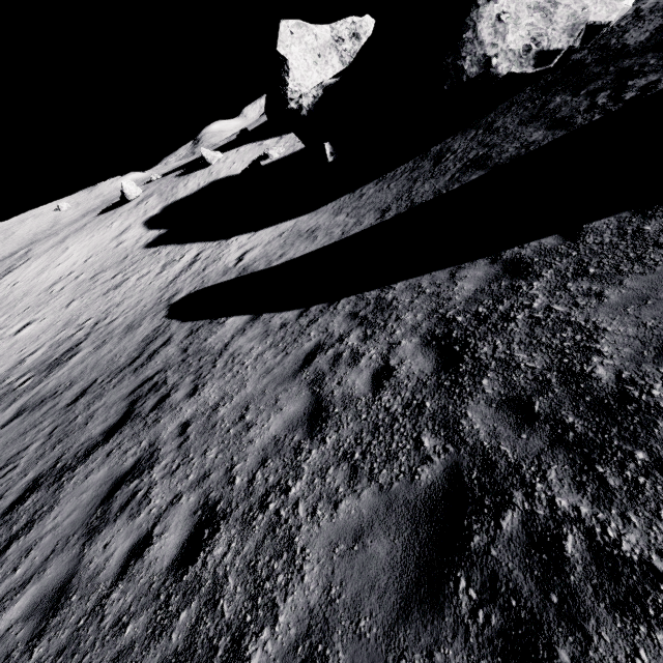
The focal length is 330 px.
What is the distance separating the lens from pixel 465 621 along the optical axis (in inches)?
91.1

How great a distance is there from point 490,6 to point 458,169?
21.3ft

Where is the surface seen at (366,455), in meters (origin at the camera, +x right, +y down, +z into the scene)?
(0.42, 1.49, 3.98)

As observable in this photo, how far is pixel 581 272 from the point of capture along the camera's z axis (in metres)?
4.70

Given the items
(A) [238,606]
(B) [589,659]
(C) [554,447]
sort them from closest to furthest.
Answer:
(B) [589,659], (C) [554,447], (A) [238,606]

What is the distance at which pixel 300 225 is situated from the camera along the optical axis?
16891 millimetres

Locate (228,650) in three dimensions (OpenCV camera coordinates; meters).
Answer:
(-0.90, 2.79, 2.90)

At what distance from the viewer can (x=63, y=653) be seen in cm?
367

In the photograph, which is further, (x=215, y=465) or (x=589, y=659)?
(x=215, y=465)

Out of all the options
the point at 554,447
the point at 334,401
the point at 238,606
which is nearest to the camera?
the point at 554,447

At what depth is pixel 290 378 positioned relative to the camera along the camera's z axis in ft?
20.6

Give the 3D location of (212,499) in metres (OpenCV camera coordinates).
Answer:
(-1.64, 2.32, 4.57)

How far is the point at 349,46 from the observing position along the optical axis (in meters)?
29.1

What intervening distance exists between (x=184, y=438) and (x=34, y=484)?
13.8 feet

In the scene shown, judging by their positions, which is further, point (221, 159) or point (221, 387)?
point (221, 159)

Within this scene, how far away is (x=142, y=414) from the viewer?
7867 mm

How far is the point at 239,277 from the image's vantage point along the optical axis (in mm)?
14266

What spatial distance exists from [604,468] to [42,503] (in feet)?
29.7

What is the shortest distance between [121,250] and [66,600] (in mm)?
27218

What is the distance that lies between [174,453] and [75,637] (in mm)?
2548

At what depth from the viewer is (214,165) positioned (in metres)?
32.7

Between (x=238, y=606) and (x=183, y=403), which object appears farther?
(x=183, y=403)

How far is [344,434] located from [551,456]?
2.35 m
